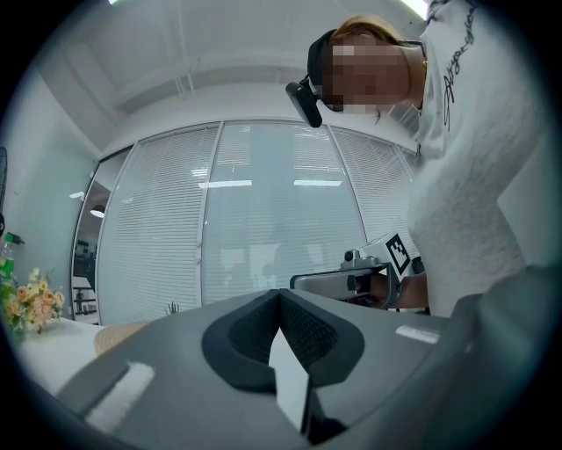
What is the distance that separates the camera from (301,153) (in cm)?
102.7

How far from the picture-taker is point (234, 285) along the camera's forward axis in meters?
0.675

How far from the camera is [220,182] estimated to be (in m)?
0.862

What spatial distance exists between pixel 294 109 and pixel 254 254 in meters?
1.607

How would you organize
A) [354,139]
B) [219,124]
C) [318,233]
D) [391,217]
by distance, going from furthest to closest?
[354,139] > [219,124] > [391,217] > [318,233]

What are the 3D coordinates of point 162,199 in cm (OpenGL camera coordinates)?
(-89.2, 18.6, -77.6)

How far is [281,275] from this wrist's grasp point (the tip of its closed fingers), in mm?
654

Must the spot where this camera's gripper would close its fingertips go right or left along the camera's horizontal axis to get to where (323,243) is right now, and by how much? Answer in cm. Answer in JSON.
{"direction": "right", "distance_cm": 25.1}

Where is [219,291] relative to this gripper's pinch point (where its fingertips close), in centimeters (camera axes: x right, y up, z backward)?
(-36.0, -32.3, -54.3)

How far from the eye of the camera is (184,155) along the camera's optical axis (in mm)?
922

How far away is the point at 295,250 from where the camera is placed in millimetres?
772

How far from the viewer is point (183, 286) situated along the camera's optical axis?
2.045 feet

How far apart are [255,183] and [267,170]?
0.147m

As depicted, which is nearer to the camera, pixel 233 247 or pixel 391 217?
pixel 233 247

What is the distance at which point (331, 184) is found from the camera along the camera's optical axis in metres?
0.958

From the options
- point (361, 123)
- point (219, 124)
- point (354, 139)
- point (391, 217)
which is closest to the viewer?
point (391, 217)

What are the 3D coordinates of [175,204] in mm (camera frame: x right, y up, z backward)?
(-748, 138, -774)

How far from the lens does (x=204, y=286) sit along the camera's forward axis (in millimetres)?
649

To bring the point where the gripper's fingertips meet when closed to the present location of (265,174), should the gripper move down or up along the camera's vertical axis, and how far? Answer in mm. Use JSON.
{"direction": "up", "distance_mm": 412}

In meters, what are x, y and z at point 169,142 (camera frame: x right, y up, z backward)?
(-1.123, 0.814, -0.961)

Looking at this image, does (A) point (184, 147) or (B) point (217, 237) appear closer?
(B) point (217, 237)

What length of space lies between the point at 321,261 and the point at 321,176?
0.635 m

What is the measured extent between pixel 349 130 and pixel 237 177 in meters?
1.392

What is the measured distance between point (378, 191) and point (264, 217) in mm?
1015

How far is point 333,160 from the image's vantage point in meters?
1.046

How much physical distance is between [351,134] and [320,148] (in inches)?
23.49

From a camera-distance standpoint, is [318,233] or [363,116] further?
[363,116]
